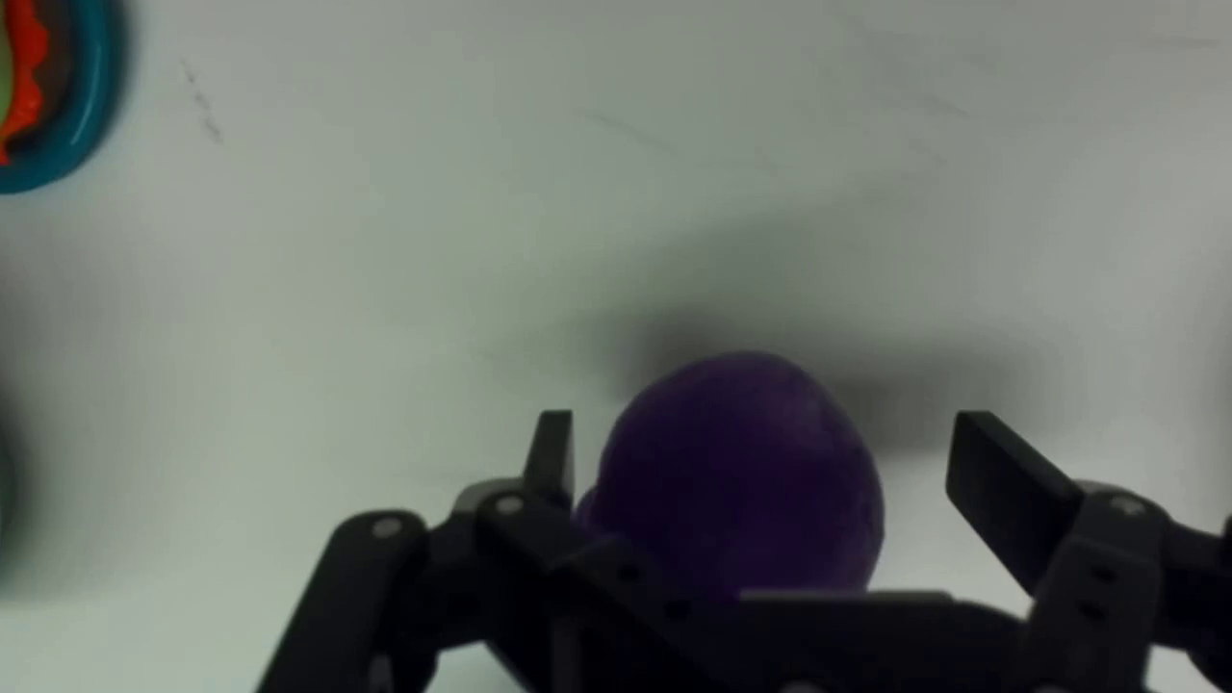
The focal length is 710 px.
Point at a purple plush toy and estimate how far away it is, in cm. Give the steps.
Pixel: (742, 473)
Edge pixels: (622, 414), (881, 544)
Apparent size = √((881 − 622)² + (544 − 414)²) = 290 px
Physical size ≈ 6.1 cm
Depth = focal length × physical size ÷ apparent size = 710 × 6.1 ÷ 290 = 14.9 cm
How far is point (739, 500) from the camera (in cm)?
13.9
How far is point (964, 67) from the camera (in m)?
0.159
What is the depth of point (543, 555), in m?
0.099
